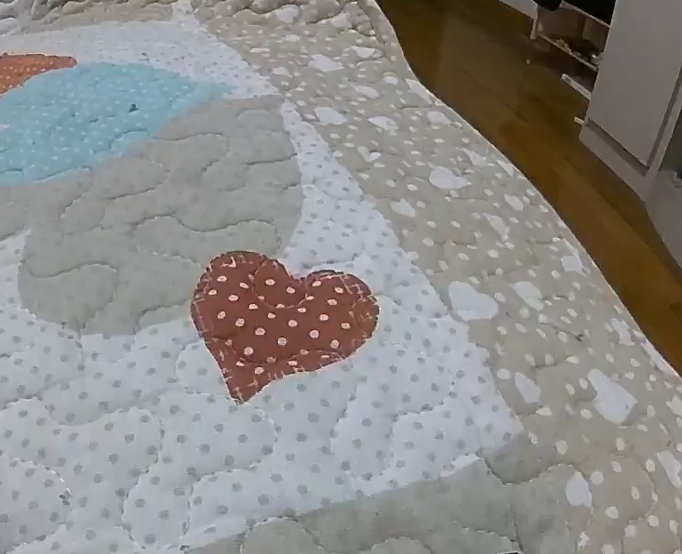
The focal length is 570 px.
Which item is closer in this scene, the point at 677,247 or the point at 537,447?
the point at 537,447

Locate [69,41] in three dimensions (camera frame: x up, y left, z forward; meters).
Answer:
(0.133, 0.136, 0.264)

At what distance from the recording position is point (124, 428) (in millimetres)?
108

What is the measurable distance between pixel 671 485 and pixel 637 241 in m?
1.24

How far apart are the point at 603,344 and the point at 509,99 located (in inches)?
66.49

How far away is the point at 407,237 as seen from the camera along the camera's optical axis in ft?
0.55

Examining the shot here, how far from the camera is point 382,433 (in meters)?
0.12

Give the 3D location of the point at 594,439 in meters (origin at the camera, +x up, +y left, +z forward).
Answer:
(-0.036, -0.063, 0.127)

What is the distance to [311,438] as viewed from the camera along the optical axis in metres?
0.11

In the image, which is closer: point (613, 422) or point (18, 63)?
point (613, 422)

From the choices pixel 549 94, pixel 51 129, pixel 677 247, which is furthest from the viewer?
pixel 549 94

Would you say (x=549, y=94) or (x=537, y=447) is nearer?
(x=537, y=447)

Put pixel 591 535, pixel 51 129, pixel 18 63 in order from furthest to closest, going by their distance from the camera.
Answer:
pixel 18 63 > pixel 51 129 > pixel 591 535

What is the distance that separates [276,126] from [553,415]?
12.9cm

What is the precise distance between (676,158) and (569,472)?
4.699ft

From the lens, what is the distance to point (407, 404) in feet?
0.40

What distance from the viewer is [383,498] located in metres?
0.10

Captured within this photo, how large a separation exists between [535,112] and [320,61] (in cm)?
155.6

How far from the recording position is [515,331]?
0.15 m

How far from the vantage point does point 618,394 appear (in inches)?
5.57

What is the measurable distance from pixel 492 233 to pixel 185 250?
0.10m

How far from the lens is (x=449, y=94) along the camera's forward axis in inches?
64.98

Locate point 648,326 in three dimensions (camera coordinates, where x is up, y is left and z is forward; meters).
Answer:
(-0.066, -0.601, 0.998)
